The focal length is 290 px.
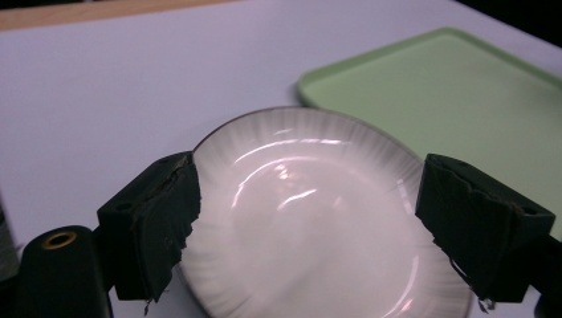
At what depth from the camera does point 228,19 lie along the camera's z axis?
38.9cm

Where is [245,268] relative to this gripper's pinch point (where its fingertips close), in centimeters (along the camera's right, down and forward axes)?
(-3.1, 5.8, 6.0)

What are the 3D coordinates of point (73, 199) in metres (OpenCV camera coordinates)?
(-0.134, 0.026, 0.184)

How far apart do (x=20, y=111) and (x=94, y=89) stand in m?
0.055

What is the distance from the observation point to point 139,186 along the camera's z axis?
0.248ft

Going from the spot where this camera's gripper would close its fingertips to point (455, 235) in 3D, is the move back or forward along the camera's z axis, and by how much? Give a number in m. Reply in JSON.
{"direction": "back", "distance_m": 0.034}

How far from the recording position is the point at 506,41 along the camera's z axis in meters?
0.515

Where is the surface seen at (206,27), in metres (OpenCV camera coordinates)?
(-0.095, -0.168, 0.364)

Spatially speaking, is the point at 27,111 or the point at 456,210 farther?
the point at 27,111

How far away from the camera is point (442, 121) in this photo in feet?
1.020

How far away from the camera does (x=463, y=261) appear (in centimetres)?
7.5

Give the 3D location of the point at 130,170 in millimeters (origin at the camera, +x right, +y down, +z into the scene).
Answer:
(-108, 8, 206)

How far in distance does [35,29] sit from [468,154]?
45.9cm

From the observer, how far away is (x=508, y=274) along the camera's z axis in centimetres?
6.5

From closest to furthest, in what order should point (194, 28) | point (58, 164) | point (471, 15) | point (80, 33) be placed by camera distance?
1. point (58, 164)
2. point (80, 33)
3. point (194, 28)
4. point (471, 15)

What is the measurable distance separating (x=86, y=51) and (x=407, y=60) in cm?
38.6

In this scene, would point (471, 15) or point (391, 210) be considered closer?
point (391, 210)

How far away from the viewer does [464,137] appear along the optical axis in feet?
0.983

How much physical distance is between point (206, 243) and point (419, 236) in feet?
0.480

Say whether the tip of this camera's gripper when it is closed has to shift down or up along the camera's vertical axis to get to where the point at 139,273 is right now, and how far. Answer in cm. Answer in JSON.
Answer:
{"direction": "down", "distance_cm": 1.8}

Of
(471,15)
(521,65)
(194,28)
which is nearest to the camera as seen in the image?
(194,28)

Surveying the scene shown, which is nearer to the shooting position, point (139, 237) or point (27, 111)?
point (139, 237)

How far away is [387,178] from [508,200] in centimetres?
16.1

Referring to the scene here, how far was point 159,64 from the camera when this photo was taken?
0.295m

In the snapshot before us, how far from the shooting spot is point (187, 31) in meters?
0.349

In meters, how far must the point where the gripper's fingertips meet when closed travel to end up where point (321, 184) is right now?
0.112
